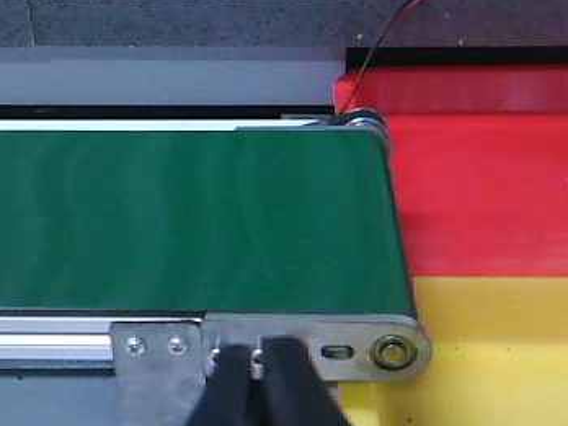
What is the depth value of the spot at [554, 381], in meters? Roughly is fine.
0.34 meters.

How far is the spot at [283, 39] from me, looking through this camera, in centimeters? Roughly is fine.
54 centimeters.

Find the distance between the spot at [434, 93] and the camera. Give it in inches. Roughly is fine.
22 inches.

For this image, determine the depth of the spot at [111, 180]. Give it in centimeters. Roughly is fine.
38 centimeters.

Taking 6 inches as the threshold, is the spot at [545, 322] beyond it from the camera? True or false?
True.

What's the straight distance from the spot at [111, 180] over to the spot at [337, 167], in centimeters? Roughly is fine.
11 centimeters.

